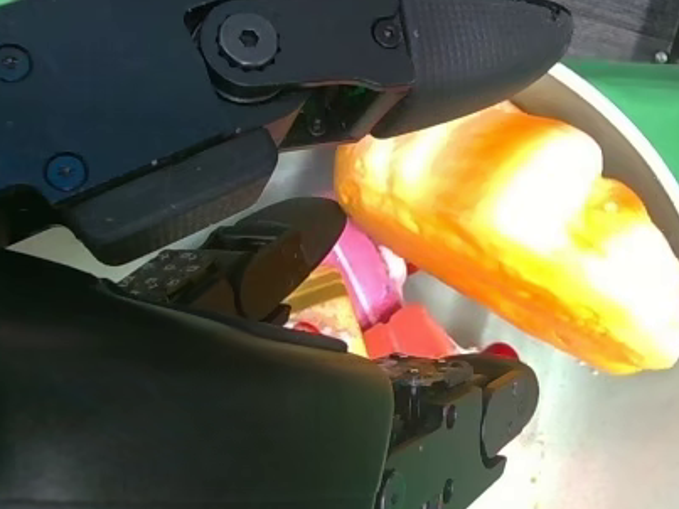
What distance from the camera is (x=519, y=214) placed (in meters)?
0.136

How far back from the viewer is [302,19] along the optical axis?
101 millimetres

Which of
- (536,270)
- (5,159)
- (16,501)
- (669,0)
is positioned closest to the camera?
(16,501)

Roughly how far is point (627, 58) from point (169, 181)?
0.921m

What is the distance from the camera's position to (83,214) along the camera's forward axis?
9.3cm

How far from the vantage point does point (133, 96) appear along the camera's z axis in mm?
93

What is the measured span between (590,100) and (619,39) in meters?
0.822

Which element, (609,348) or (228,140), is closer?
(228,140)

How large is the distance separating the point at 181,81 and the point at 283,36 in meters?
0.017

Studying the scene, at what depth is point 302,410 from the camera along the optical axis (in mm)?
92

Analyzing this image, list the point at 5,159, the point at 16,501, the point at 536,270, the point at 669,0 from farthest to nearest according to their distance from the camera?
the point at 669,0 → the point at 536,270 → the point at 5,159 → the point at 16,501

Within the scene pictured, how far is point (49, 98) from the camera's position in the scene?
0.090m

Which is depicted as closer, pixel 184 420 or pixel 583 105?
pixel 184 420

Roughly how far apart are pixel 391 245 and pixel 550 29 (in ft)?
0.249

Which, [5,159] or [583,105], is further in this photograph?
[583,105]

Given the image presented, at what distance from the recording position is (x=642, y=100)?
24.4cm

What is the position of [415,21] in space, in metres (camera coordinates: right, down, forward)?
(0.013, -0.039, 0.108)

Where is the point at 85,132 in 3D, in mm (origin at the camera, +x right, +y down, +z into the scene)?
(-34, -17, 91)

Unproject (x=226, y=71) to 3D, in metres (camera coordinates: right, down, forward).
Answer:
(-0.016, -0.027, 0.096)

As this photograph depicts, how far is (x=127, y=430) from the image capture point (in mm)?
74

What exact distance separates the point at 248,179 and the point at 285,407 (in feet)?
0.112

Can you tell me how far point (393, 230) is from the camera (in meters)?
0.166

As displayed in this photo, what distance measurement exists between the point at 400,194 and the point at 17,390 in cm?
10.2
